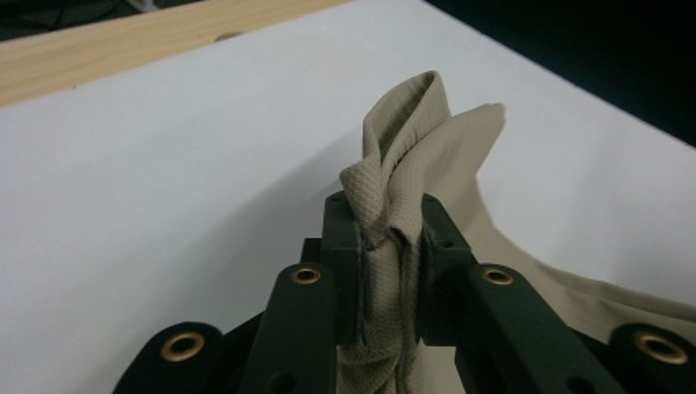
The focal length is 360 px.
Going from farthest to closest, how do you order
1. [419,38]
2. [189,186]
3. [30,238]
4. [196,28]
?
[419,38]
[196,28]
[189,186]
[30,238]

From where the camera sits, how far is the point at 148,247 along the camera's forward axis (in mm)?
168

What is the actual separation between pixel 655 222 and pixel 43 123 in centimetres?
42.1

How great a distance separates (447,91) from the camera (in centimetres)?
32.4

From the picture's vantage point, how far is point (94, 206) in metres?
0.175

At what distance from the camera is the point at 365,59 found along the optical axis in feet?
1.064

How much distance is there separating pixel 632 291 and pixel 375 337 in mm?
213

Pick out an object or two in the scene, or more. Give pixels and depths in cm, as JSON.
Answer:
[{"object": "fabric", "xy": [393, 214], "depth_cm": 8.6}]

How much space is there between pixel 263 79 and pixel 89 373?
212 millimetres

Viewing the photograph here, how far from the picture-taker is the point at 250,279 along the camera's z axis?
16.6 cm

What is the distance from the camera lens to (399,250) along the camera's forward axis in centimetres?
8.5

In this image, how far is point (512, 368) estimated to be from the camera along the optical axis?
5.0 centimetres

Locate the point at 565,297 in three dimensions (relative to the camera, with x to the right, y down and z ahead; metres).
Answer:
(0.129, 0.060, 0.208)

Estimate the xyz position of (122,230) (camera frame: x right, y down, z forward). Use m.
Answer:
(-0.108, 0.017, 0.170)

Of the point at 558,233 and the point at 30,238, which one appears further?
the point at 558,233

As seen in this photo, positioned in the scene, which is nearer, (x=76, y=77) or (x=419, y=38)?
(x=76, y=77)

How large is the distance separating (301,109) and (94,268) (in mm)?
161

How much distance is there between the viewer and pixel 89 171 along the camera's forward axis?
18.6 centimetres
